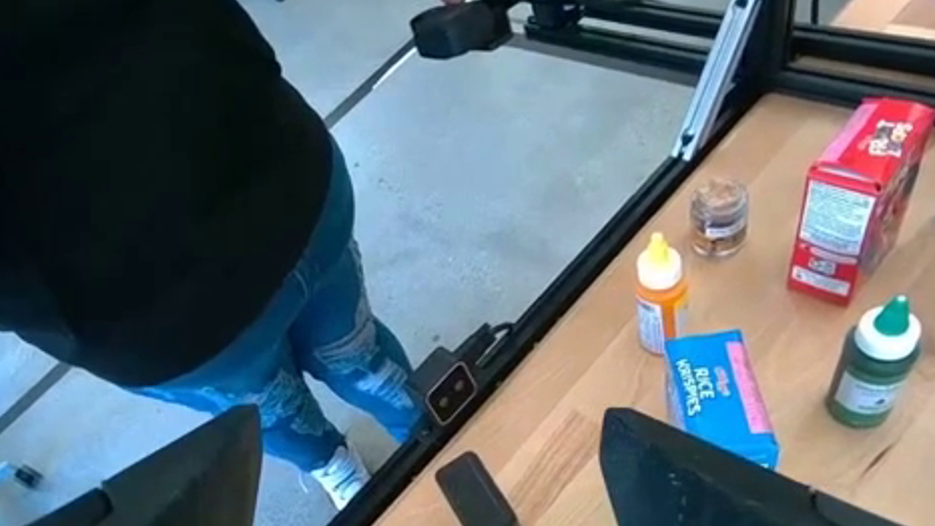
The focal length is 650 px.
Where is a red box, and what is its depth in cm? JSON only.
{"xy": [863, 175], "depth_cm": 38.5}
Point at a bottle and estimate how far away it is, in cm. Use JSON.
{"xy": [881, 348], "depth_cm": 35.6}
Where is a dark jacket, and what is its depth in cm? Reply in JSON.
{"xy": [101, 215], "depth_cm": 50.2}
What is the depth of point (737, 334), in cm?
35.5
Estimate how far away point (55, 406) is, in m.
2.04
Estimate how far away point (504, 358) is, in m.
0.55
